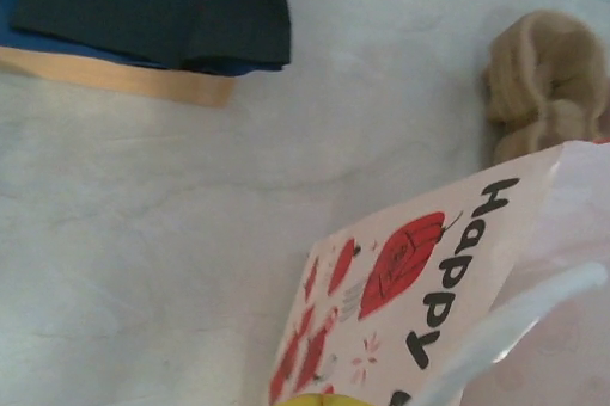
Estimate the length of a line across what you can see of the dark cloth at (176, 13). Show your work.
Real size ≈ 18.6 cm
Endpoints: (12, 13), (287, 13)
Apparent size = 287 − 12 = 275 px
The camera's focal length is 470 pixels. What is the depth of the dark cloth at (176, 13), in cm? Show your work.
Distance = focal length × real size ÷ apparent size = 470 × 18.6 ÷ 275 = 31.8 cm
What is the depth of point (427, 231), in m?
0.176
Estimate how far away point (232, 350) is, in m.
0.375
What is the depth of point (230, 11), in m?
0.345
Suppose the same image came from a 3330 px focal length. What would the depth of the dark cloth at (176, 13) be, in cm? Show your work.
Distance = focal length × real size ÷ apparent size = 3330 × 18.6 ÷ 275 = 225.2 cm
